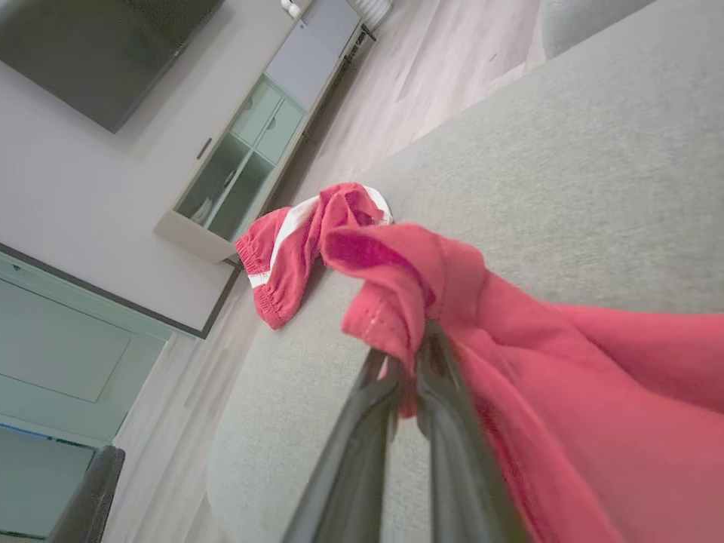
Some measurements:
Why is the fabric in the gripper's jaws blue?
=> It isn't blue; it's red.
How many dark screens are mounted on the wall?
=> Just one.
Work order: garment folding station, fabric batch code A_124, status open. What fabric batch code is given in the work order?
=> The fabric batch code is A_124.
In terms of distance to the camera, which is greater: pixel (465,216) or pixel (558,27)?
=> pixel (558,27)
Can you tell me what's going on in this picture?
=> A gripper is holding a piece of red fabric over a light grey upholstered surface, with another red and white garment lying nearby in a room with a low cabinet and a wall-mounted dark screen.
Checking: how far is pixel (272,352) from my camera right now?
=> 446 millimeters
What's the depth of the crumpled red garment near (292,249) in this frame?
=> 423 millimeters
